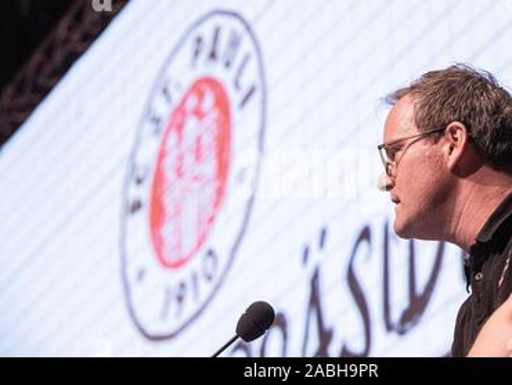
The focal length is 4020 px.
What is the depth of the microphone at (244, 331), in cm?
537.2
